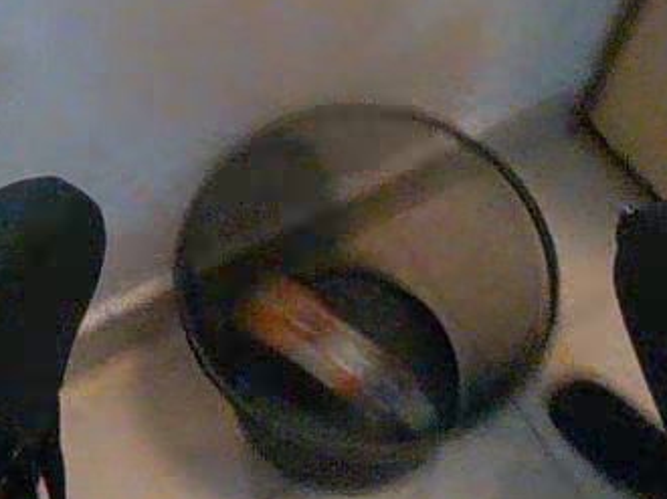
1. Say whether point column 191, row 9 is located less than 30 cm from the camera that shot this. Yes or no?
No
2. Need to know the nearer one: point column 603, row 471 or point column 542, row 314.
point column 542, row 314
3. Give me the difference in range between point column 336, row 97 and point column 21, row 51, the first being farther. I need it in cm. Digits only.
20.0
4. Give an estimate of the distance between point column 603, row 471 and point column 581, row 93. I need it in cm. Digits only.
37.9
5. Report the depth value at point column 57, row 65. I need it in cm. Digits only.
43.3
